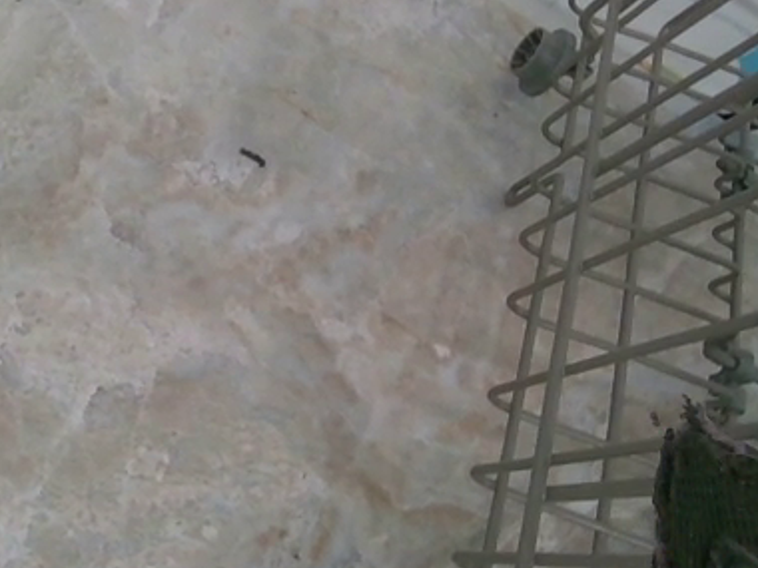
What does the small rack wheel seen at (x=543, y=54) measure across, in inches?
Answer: Close to 1.2 inches.
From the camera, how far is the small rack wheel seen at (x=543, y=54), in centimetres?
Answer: The small rack wheel seen at (x=543, y=54) sits about 37.4 centimetres away.
